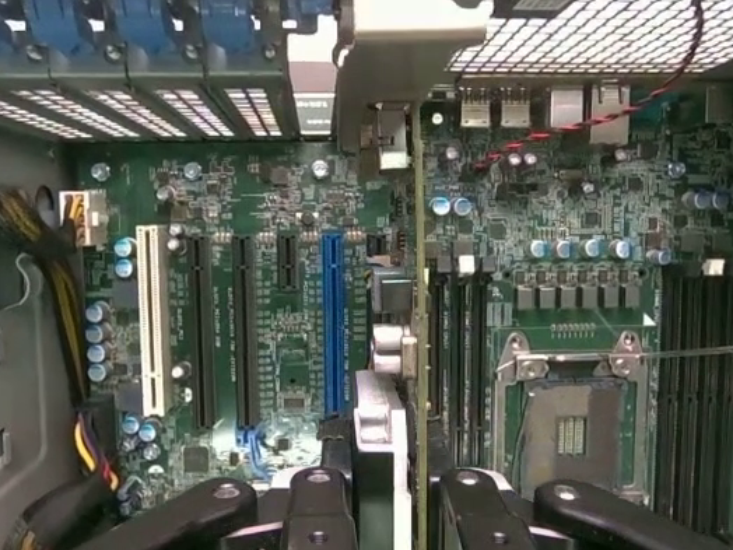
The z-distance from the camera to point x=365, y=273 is 0.257 m.
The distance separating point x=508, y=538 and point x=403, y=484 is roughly 0.037 m.
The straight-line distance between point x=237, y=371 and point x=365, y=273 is 0.076 m.
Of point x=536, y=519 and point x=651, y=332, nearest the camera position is point x=536, y=519.
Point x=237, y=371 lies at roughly 0.257 m from the camera.
